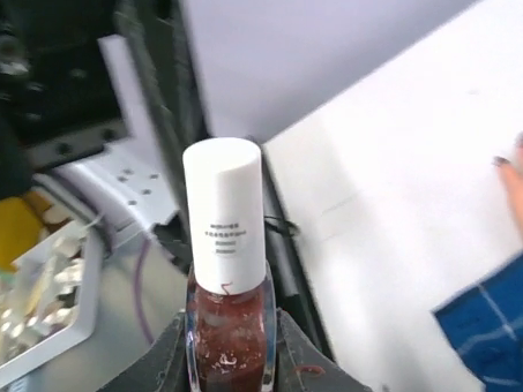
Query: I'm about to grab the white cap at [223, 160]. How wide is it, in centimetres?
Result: 1.5
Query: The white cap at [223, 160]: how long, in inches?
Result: 1.3
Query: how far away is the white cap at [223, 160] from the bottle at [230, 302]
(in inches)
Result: 1.3
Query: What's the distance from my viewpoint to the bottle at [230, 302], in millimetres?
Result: 111
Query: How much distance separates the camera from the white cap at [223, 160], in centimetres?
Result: 9.3
